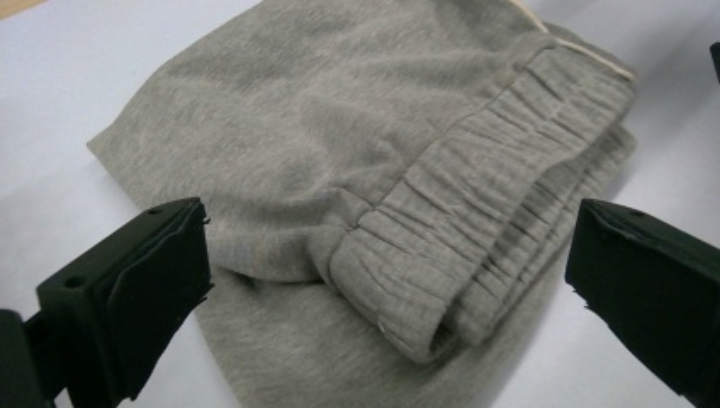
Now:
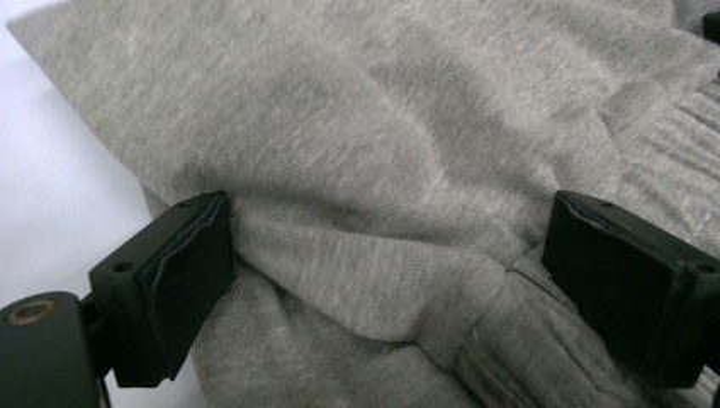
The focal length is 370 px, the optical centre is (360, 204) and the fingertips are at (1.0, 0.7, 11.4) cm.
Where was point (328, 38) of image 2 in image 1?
[257, 115]
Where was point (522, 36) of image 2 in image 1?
[381, 89]
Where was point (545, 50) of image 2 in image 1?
[397, 92]
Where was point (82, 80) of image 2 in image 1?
[115, 160]
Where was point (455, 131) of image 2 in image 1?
[337, 143]
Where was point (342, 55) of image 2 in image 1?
[266, 122]
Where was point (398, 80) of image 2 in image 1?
[303, 129]
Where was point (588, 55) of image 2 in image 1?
[427, 87]
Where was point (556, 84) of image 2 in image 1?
[401, 108]
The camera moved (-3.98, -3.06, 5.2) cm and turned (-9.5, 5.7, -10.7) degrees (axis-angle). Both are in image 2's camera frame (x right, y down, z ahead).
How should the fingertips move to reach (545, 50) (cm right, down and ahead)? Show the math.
In image 1: (397, 92)
Lens distortion: small
Corrected for the turn = (397, 92) rotated by (9.5, -5.7, 10.7) degrees = (389, 28)
Shift in x = 389 - 545 = -156 px
Pixels from centre = 389 - 360 = 29 px
Depth = (focal length * move right - pixels from centre * move ahead) / shift = (370 * (-3.98) - 29 * 5.2) / (-156) = (-1472.6 - 150.8) / (-156) = -1623.4 / (-156) = 10.4 cm
Right of the camera = (x - centre x) * depth / focal length = (545 - 360) * 10.4 / 370 = 5.2 cm
Down from the camera = (y - centre y) * depth / focal length = (50 - 204) * 10.4 / 370 = -4.3 cm
From the fingertips = (right, down, depth) - fingertips = (5.2, -4.3, 10.4) - (1.0, 0.7, 11.4) = (4.2, -5.0, -1.0) cm
Is that point where the fingertips would close? no
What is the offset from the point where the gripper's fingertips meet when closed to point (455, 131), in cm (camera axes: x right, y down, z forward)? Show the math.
In image 1: (337, 143)
Lens distortion: small
Corrected for the turn = (337, 143) rotated by (9.5, -5.7, 10.7) degrees = (316, 70)
Shift in x = 316 - 455 = -139 px
Pixels from centre = 316 - 360 = -44 px
Depth = (focal length * move right - pixels from centre * move ahead) / shift = (370 * (-3.98) - (-44) * 5.2) / (-139) = (-1472.6 - (-228.8)) / (-139) = -1243.8 / (-139) = 8.9 cm
Right of the camera = (x - centre x) * depth / focal length = (455 - 360) * 8.9 / 370 = 2.3 cm
Down from the camera = (y - centre y) * depth / focal length = (131 - 204) * 8.9 / 370 = -1.8 cm
From the fingertips = (right, down, depth) - fingertips = (2.3, -1.8, 8.9) - (1.0, 0.7, 11.4) = (1.3, -2.5, -2.5) cm
Is that point where the fingertips would close? no
